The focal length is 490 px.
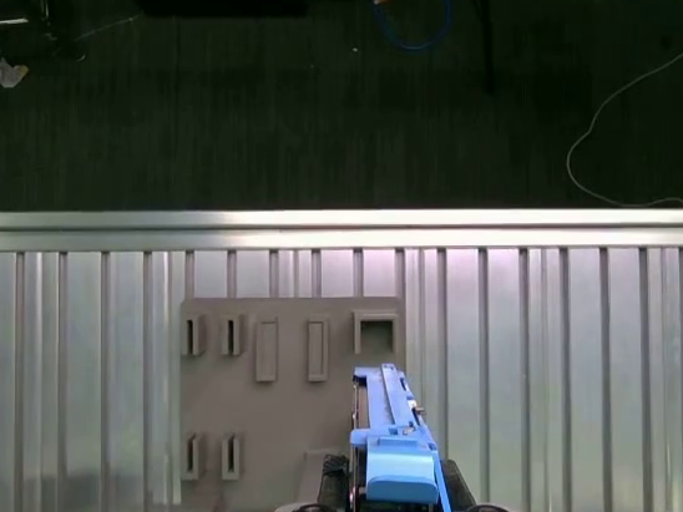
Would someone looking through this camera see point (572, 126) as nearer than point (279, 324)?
No

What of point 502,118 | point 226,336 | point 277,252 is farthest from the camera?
point 502,118

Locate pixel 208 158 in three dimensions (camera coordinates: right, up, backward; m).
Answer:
(-0.341, 0.250, -1.289)

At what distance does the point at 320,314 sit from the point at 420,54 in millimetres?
1052

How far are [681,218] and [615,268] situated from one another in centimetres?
8.2

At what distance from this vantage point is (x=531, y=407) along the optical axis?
46.1cm

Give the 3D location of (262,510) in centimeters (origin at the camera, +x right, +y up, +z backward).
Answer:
(-7.3, -23.5, -45.1)

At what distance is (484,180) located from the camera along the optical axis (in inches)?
50.44

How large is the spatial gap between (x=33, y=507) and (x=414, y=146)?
1.086 meters

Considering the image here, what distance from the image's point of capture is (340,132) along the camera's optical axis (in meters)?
1.288

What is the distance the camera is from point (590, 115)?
1.293 m

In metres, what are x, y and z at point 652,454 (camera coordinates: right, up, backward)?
(0.302, -0.193, -0.457)

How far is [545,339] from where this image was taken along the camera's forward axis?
463mm

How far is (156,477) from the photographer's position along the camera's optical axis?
45.9cm

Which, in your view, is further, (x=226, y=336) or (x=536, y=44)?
(x=536, y=44)

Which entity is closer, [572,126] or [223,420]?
[223,420]

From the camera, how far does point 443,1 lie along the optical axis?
1304 millimetres

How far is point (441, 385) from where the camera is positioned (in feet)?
1.518

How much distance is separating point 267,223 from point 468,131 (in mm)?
960

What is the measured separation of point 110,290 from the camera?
0.467 m

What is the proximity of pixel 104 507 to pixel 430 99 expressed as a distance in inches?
45.21

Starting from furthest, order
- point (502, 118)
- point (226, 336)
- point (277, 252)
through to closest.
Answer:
1. point (502, 118)
2. point (277, 252)
3. point (226, 336)

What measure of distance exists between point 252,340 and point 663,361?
39.6cm
